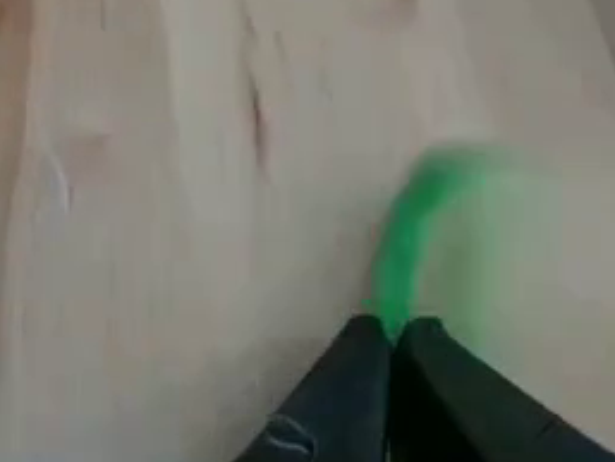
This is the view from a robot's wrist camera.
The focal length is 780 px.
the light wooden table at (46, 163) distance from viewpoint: 11.7 cm
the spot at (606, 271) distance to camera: 11.9 cm
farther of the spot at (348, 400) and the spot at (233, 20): the spot at (233, 20)
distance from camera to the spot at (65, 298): 11.1 cm
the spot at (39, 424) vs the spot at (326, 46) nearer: the spot at (39, 424)
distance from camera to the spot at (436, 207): 12.1 cm
